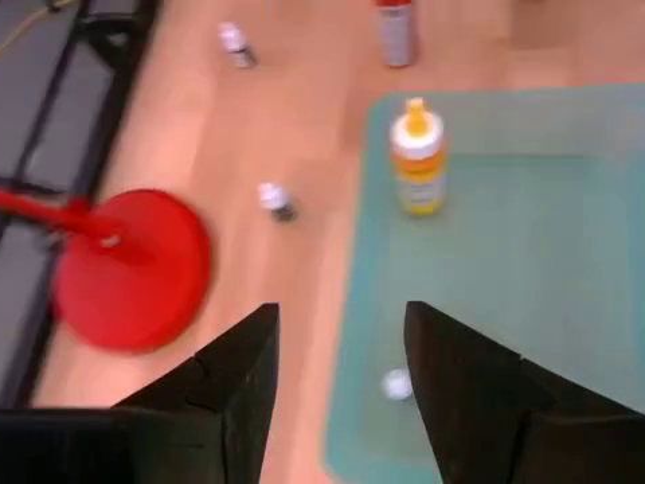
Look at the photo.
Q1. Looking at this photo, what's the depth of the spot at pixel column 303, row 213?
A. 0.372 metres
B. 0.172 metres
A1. A

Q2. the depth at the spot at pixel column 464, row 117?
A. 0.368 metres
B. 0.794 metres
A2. A

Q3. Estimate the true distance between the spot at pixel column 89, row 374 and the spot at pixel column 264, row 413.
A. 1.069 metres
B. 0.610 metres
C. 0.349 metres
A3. C

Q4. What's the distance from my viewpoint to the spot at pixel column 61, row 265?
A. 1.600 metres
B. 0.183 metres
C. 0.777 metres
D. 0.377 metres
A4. D

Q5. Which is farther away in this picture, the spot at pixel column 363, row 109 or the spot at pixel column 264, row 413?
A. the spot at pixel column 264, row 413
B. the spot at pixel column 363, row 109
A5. B

